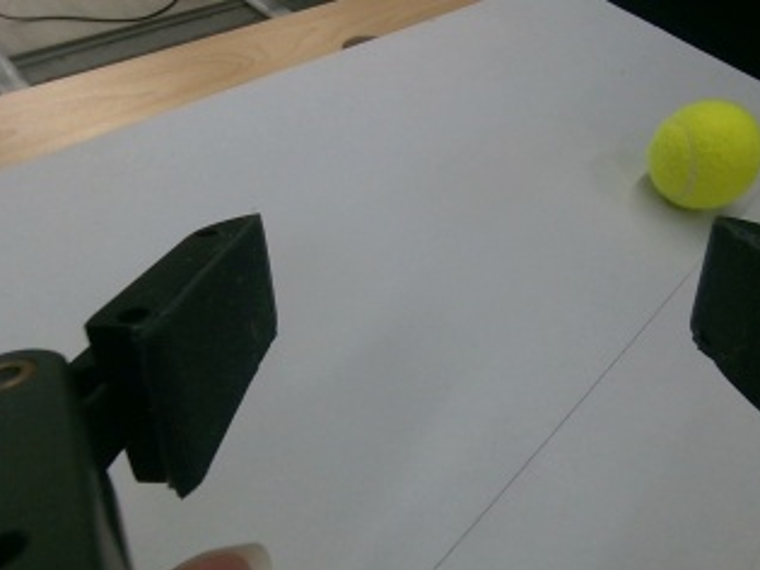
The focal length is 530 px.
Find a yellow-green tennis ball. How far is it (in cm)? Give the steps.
Position in the image: (705, 153)
Edge pixels: (705, 102), (705, 208)
Size in pixels = 208 - 102 = 106 px
True size ~ 6.3 cm
Distance from the camera = focal length * true size / size in pixels = 530 * 6.3 / 106 = 31.5 cm
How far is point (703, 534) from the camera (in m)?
0.22
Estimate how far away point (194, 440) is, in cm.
7.5
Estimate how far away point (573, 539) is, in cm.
20.6
